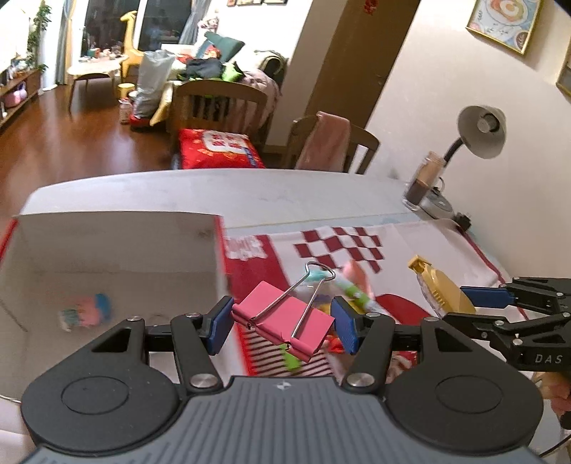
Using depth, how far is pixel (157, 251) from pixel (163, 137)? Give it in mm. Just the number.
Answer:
2154
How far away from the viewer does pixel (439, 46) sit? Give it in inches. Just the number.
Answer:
30.6
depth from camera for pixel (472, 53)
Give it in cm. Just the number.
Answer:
66.0
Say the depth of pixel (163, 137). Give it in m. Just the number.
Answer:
2.065
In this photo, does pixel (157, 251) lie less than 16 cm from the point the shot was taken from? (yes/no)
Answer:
No.
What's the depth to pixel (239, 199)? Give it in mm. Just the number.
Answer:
514
